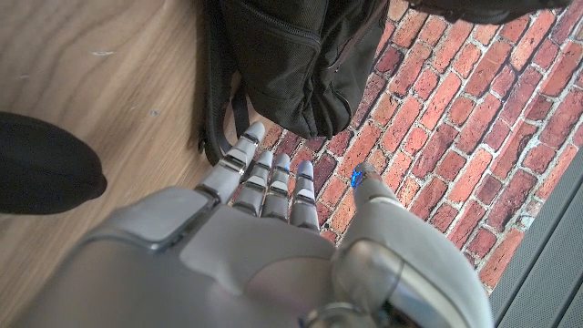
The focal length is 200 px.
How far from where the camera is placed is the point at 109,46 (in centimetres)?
14.8

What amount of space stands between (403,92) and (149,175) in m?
0.711

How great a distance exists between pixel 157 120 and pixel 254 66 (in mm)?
124

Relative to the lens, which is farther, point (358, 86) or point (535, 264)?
point (535, 264)

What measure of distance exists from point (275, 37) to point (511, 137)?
2.785 ft

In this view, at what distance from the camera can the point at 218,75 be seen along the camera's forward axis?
0.806 ft

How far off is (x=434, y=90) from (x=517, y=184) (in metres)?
0.375

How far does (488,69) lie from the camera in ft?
2.121

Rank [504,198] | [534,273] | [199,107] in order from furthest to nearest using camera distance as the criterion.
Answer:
[534,273] → [504,198] → [199,107]

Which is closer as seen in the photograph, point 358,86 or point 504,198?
point 358,86

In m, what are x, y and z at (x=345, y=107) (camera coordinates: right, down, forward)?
(0.081, -0.094, 0.324)

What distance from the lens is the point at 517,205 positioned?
634mm

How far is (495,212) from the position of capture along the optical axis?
64.5 centimetres

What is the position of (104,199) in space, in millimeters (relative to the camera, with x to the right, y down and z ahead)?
(-210, 29, 223)

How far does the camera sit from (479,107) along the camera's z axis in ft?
2.128

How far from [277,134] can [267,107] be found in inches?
16.20

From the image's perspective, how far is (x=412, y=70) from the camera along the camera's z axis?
2.160 ft

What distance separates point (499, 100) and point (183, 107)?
35.16 inches

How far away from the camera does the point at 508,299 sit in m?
1.139

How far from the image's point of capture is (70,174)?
132 mm

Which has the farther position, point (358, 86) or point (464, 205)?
point (464, 205)

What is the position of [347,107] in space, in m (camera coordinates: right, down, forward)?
(0.084, -0.094, 0.324)

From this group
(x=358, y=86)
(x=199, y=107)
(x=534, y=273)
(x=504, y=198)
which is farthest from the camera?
(x=534, y=273)
